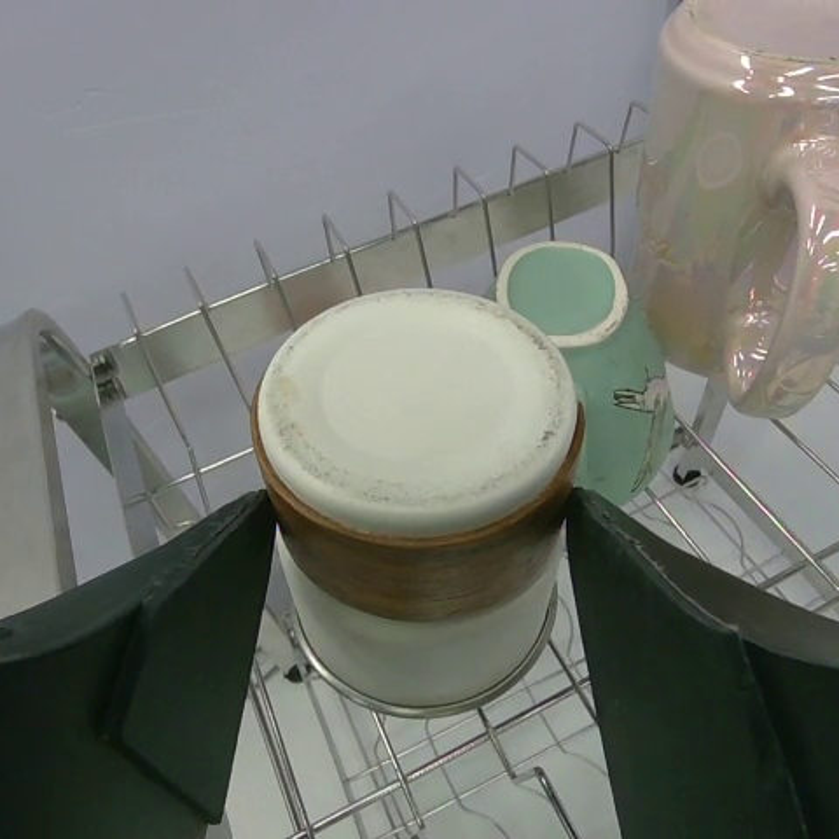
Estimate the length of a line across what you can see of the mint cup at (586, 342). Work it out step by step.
True size ≈ 8.8 cm
Endpoints: (545, 244), (646, 486)
Size in the image = √((646 − 545)² + (486 − 244)²) = 262 px
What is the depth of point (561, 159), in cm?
55.5
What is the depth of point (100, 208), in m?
0.33
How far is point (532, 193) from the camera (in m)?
0.31
